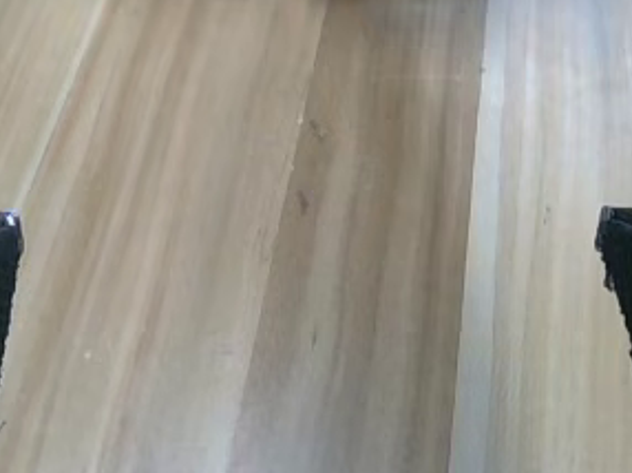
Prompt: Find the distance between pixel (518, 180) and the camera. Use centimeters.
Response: 27.3 centimeters

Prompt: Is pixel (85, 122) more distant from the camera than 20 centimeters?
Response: yes

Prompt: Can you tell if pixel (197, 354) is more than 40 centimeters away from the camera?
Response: no

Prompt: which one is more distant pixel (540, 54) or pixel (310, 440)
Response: pixel (540, 54)

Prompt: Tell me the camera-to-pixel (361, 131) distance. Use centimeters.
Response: 27.8 centimeters

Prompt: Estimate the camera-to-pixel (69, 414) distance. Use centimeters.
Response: 23.2 centimeters

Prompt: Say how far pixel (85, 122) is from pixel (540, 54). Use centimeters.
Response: 15.3 centimeters

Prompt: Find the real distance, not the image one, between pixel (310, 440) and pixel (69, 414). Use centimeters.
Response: 6.4 centimeters

